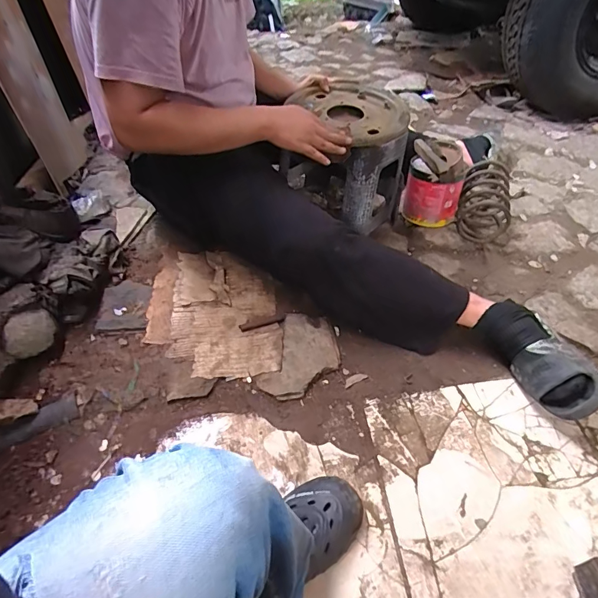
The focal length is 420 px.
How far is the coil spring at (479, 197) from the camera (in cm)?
123.9
